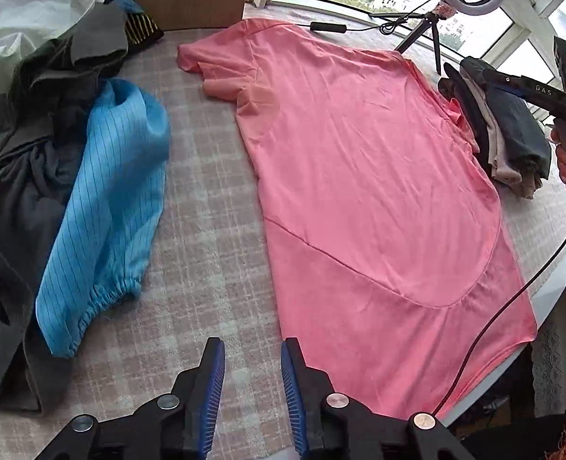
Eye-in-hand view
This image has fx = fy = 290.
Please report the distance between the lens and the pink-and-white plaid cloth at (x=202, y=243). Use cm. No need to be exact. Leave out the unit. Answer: 24
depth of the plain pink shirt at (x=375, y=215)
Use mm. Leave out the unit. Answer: 314
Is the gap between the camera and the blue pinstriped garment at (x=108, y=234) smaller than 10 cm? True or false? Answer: false
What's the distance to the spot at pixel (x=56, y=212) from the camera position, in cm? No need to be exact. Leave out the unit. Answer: 18
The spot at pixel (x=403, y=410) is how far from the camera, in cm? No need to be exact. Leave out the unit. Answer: 23
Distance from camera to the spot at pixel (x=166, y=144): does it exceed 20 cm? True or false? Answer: true
